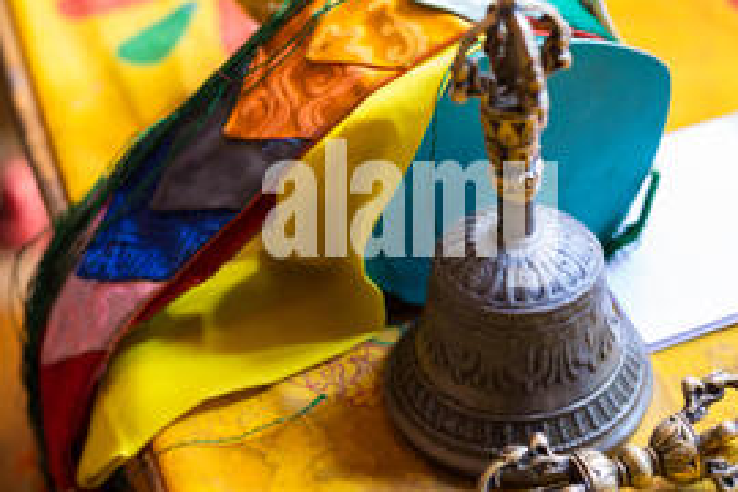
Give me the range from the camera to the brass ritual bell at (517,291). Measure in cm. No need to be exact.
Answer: about 82 centimeters
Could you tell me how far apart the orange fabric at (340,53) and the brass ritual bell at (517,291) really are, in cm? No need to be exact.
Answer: about 13 centimeters
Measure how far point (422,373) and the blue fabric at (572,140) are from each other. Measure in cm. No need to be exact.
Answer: about 12 centimeters
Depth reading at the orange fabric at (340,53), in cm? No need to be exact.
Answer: about 88 centimeters
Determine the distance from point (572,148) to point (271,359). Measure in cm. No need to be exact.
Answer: about 15 centimeters
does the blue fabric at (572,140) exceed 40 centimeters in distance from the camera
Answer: yes
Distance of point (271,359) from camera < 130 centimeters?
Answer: yes
